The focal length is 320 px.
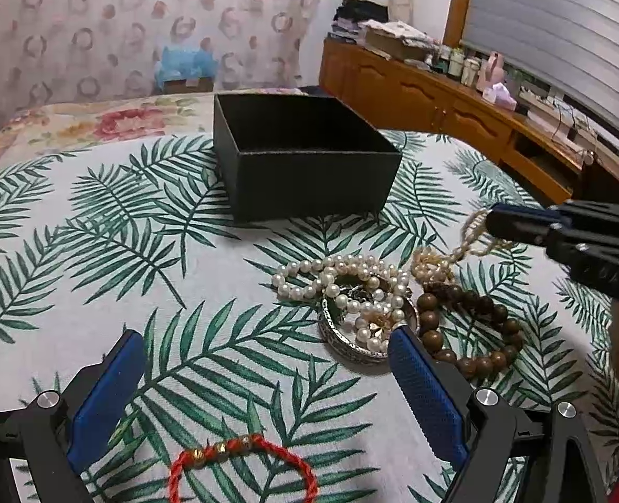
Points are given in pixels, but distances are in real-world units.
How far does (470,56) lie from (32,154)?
2.20 metres

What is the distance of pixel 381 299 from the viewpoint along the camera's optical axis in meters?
0.19

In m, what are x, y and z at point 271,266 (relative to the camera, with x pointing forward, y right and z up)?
(0.204, -0.024, -0.010)

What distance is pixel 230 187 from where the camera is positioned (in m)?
0.23

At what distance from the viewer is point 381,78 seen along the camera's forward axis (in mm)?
1651

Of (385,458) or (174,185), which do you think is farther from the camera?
(174,185)

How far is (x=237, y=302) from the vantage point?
0.18 meters

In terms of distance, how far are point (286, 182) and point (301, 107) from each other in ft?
0.43

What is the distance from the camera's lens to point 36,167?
9.09 inches

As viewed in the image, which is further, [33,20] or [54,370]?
[33,20]

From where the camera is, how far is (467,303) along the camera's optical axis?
20.2 centimetres

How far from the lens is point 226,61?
178.5 cm

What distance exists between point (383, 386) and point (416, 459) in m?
0.04

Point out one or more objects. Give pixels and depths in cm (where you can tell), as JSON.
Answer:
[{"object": "white pearl necklace", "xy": [342, 280]}, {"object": "brown wooden bead bracelet", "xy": [473, 322]}, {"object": "wooden cabinet", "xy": [452, 106], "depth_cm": 131.1}, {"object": "black open box", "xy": [305, 159], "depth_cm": 20.6}, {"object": "floral bedspread", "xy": [101, 122], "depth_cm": 92.5}, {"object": "red cord bracelet", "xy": [242, 495]}]

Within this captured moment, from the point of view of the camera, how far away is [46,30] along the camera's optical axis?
104.6cm

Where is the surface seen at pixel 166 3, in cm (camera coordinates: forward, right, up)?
(135.8, -79.4, 148.0)

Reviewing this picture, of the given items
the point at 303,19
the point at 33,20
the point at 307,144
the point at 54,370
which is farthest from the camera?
the point at 303,19

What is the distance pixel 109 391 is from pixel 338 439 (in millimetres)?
105
